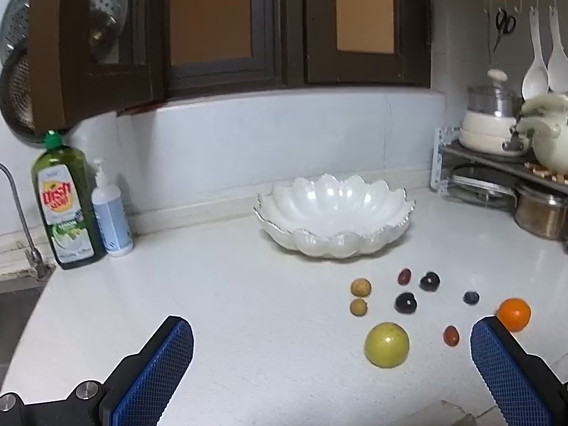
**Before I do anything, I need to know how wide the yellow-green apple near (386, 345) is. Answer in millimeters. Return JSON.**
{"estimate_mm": 49}

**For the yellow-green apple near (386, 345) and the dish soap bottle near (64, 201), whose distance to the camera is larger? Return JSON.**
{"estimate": "dish soap bottle"}

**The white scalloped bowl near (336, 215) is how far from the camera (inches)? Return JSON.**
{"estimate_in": 27}

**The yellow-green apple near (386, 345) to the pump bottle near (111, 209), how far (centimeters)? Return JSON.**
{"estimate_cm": 51}

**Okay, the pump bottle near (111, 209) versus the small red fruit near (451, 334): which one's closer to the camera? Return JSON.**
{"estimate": "small red fruit"}

